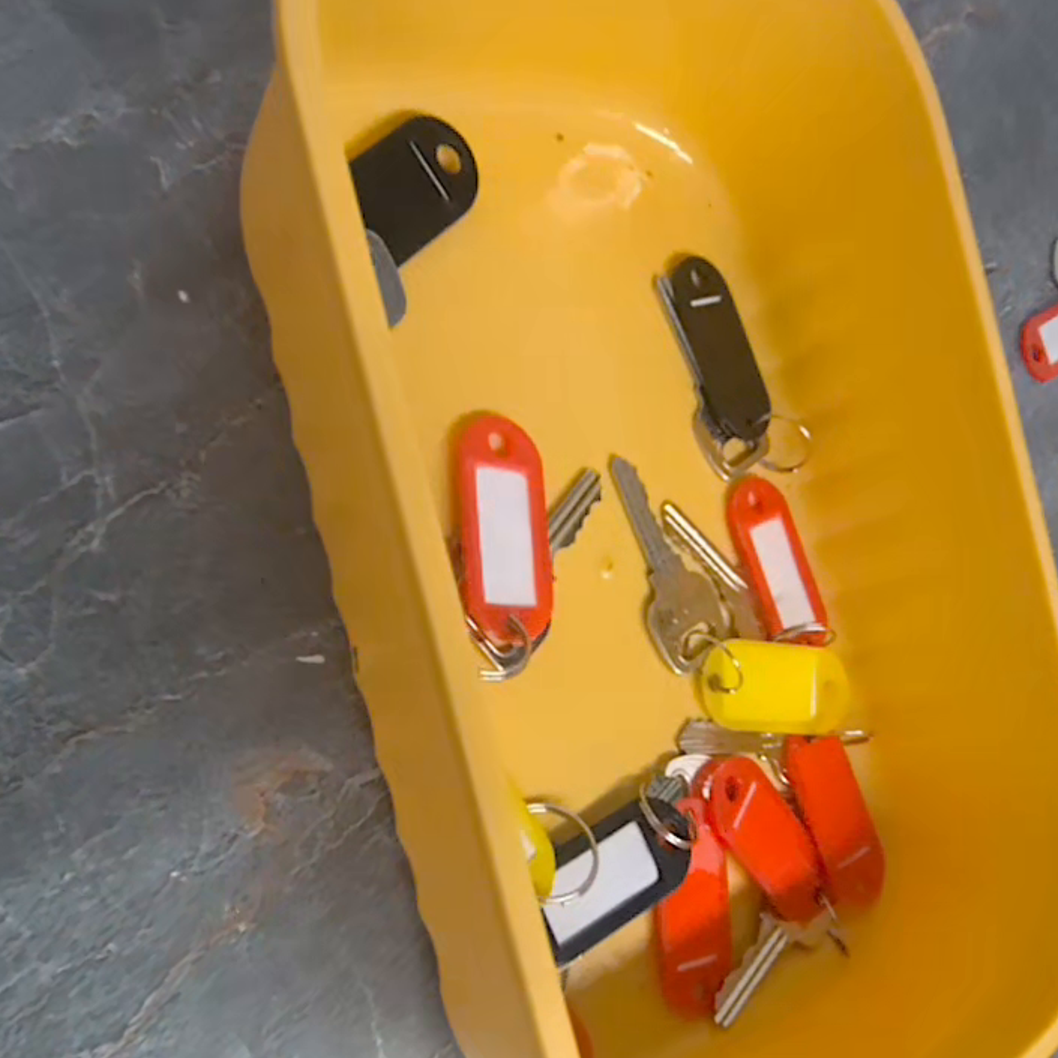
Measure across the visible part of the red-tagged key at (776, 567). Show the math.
Actual size ≈ 4.5 cm
Edges: (745, 479), (804, 643)
Size in the image = √((804 − 745)² + (643 − 479)²) = 174 px
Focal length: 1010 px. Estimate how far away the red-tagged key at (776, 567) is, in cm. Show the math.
Depth = focal length × actual size / size in the image = 1010 × 4.5 / 174 = 26.1 cm
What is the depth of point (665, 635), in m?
0.252
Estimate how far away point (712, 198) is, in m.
0.276
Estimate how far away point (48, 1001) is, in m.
0.173
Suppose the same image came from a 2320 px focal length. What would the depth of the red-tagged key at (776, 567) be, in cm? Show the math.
Depth = focal length × actual size / size in the image = 2320 × 4.5 / 174 = 60.0 cm
